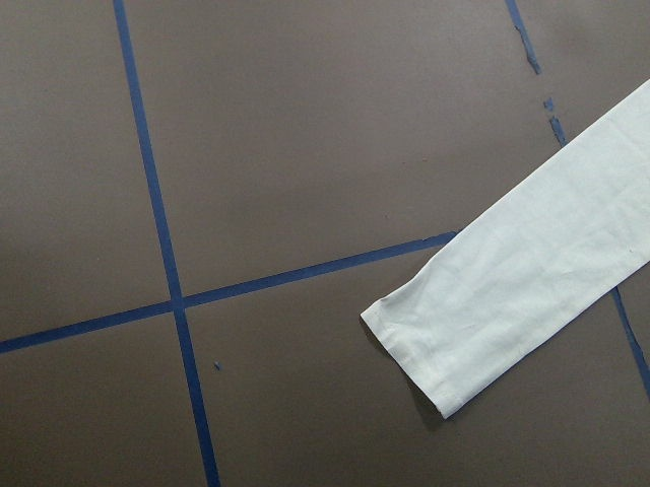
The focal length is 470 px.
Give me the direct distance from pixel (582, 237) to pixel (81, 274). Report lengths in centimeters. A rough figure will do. approximately 47 centimeters
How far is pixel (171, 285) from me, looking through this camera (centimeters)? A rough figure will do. approximately 42 centimeters
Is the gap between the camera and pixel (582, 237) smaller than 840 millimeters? yes
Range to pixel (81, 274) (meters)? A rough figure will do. approximately 0.42 meters
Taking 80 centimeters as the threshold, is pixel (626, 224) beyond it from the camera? no
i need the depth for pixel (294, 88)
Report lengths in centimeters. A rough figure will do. approximately 47 centimeters
